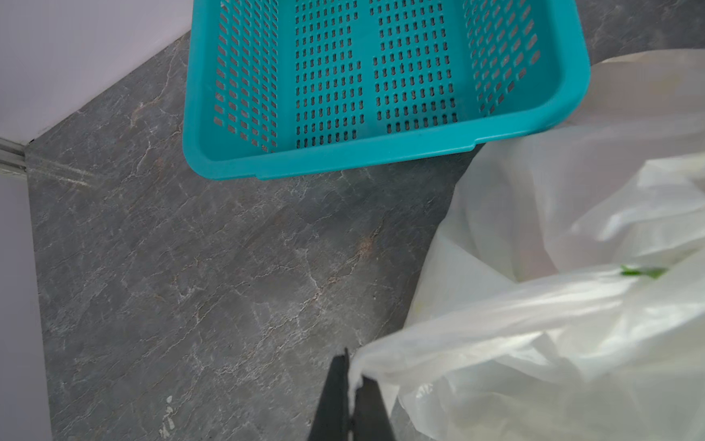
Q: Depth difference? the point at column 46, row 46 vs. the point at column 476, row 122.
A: 175 millimeters
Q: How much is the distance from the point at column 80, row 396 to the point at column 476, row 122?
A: 480 millimeters
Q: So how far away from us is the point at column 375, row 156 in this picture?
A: 171 millimeters
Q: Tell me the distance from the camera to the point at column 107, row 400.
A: 299 millimeters
